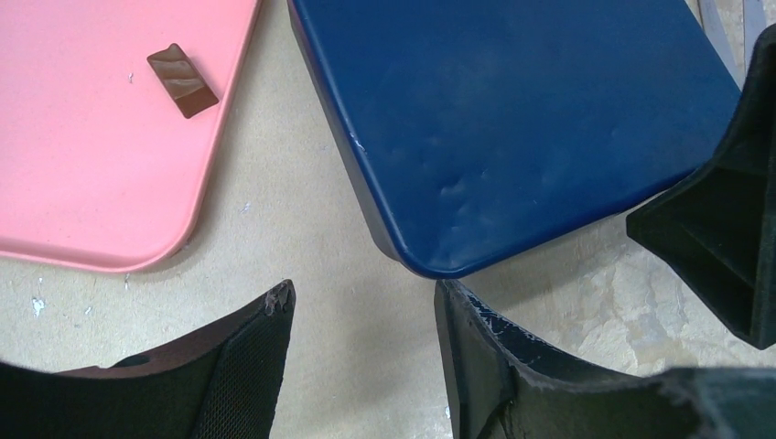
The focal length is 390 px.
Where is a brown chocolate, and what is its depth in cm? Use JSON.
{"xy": [173, 68], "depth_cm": 21.1}
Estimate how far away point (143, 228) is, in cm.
20.3
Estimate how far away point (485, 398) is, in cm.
9.6
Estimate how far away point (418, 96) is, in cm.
17.2
